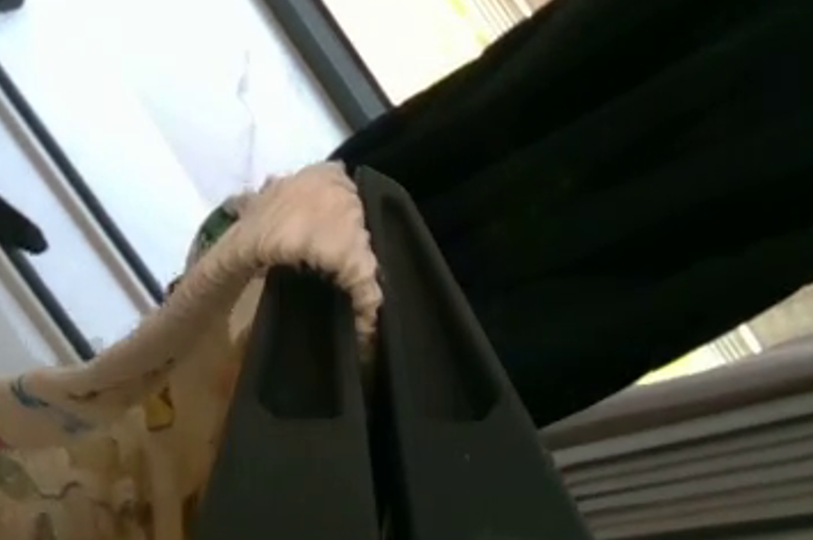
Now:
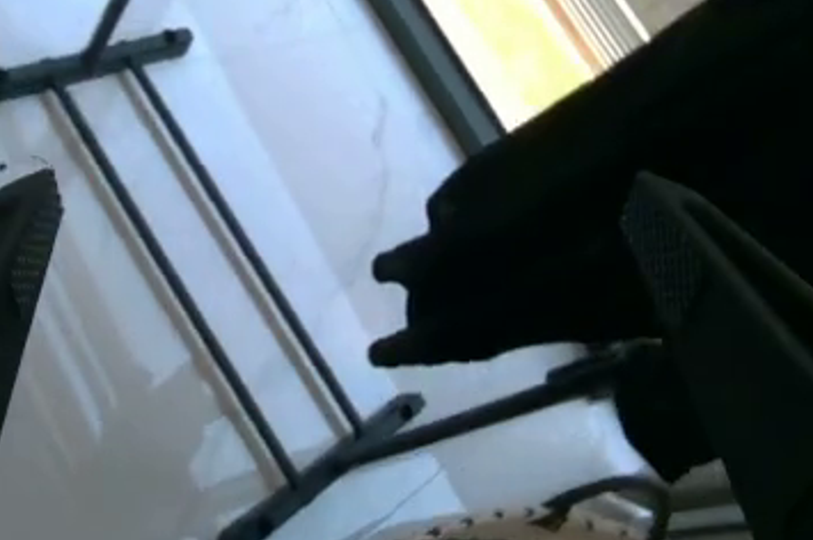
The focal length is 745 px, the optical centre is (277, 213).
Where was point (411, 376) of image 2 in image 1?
hidden
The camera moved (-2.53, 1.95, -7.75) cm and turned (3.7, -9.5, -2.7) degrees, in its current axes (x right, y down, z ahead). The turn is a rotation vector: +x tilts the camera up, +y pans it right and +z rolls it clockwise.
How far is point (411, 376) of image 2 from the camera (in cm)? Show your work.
Match in image 1: hidden, so can't triangulate
Estimated depth: about 122.0 cm
